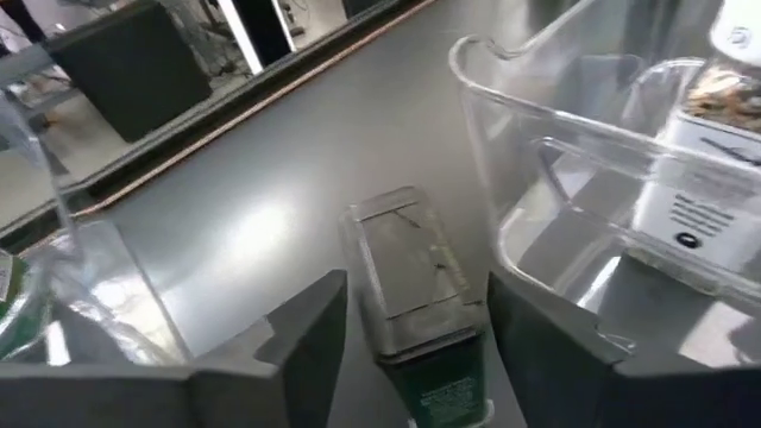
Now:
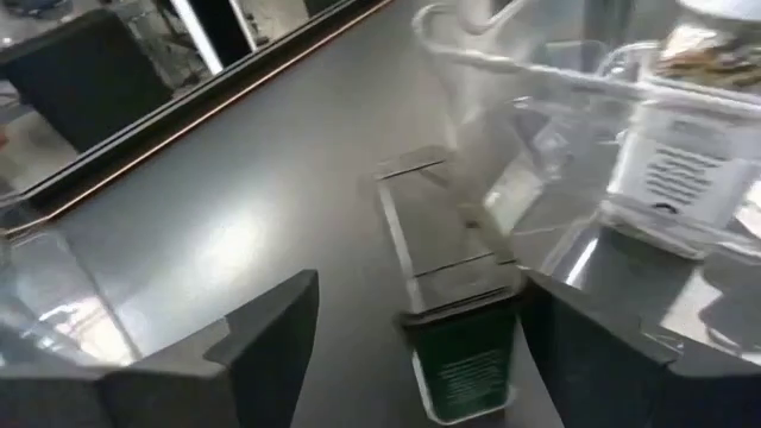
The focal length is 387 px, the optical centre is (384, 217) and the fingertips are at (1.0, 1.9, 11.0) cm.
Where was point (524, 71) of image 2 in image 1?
[550, 116]
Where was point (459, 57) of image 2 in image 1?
[489, 94]
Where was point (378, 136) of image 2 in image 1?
[407, 144]
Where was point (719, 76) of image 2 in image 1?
[748, 118]
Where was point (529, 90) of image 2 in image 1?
[553, 132]
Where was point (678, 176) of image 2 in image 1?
[696, 221]
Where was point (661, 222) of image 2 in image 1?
[677, 261]
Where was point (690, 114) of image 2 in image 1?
[706, 170]
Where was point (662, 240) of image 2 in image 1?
[680, 275]
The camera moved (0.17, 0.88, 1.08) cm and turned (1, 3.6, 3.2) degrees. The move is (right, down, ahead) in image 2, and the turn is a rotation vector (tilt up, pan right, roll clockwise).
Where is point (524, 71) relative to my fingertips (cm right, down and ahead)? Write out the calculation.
In image 1: (550, 116)
Lens distortion: small
Corrected for the turn = (550, 116) rotated by (-1, -3.6, -3.2) degrees = (516, 117)
Disparity in y = 117 - 71 = 46 px
Pixels from centre = 117 - 217 = -100 px
Depth = (focal length * move down - pixels from centre * move ahead) / disparity = (387 * 0.88 - (-100) * 1.08) / 46 = (340.56 - (-108)) / 46 = 448.56 / 46 = 9.8 cm
Right of the camera = (x - centre x) * depth / focal length = (524 - 384) * 9.8 / 387 = 3.5 cm
Down from the camera = (y - centre y) * depth / focal length = (71 - 217) * 9.8 / 387 = -3.7 cm
Offset = (right, down, depth) - fingertips = (3.5, -3.7, 9.8) - (1.0, 1.9, 11.0) = (2.5, -5.6, -1.2) cm
Between the fingers? no
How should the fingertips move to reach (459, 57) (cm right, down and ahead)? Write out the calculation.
In image 1: (489, 94)
Lens distortion: small
Corrected for the turn = (489, 94) rotated by (-1, -3.6, -3.2) degrees = (456, 98)
Disparity in y = 98 - 57 = 41 px
Pixels from centre = 98 - 217 = -119 px
Depth = (focal length * move down - pixels from centre * move ahead) / disparity = (387 * 0.88 - (-119) * 1.08) / 41 = (340.56 - (-128.52)) / 41 = 469.08 / 41 = 11.4 cm
Right of the camera = (x - centre x) * depth / focal length = (459 - 384) * 11.4 / 387 = 2.2 cm
Down from the camera = (y - centre y) * depth / focal length = (57 - 217) * 11.4 / 387 = -4.7 cm
Offset = (right, down, depth) - fingertips = (2.2, -4.7, 11.4) - (1.0, 1.9, 11.0) = (1.2, -6.6, 0.4) cm
Between the fingers? no
